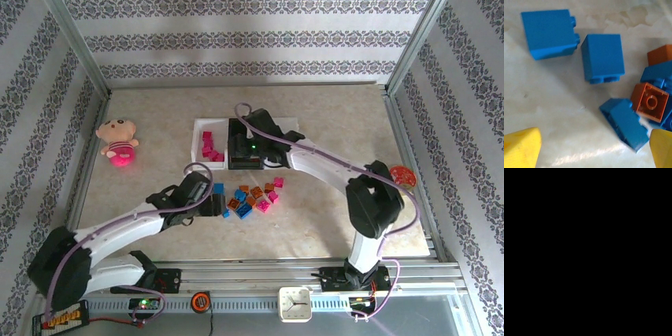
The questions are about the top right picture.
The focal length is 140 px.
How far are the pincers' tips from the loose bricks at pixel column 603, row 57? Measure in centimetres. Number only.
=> 6.5
